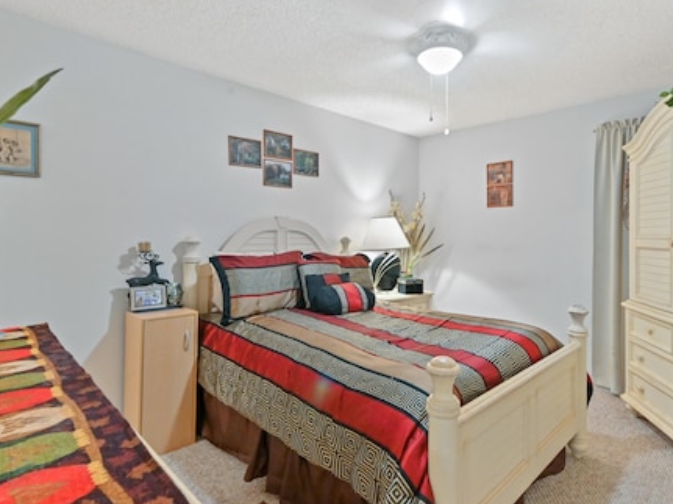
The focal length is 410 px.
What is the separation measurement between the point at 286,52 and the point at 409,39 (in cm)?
77

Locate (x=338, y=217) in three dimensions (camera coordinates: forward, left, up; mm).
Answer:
(3852, -32, 325)

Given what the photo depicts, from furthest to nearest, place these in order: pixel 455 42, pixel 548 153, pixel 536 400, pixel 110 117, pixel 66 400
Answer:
1. pixel 548 153
2. pixel 110 117
3. pixel 455 42
4. pixel 536 400
5. pixel 66 400

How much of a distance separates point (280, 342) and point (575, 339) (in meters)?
1.62

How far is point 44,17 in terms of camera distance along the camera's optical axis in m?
2.34

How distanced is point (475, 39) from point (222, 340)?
2288mm

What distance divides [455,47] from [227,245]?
203 cm

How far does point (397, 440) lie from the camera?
1.44 metres

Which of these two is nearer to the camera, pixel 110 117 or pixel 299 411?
pixel 299 411

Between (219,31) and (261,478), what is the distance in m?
2.42

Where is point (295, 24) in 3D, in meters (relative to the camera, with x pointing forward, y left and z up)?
(2.20, 0.21, 1.22)

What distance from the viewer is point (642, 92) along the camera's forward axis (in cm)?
290

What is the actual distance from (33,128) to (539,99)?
3.41 metres

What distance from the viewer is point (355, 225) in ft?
13.1

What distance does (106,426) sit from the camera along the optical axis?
3.09ft

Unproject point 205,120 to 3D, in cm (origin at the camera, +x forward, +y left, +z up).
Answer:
(300, 91, 93)

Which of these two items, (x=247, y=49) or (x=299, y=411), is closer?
(x=299, y=411)

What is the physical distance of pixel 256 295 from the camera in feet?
8.99

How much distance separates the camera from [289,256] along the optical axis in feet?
10.1

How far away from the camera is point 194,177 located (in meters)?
2.97

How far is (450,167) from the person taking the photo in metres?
4.30

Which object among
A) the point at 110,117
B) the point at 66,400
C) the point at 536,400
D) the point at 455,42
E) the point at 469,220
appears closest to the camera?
the point at 66,400

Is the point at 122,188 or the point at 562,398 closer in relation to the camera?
the point at 562,398
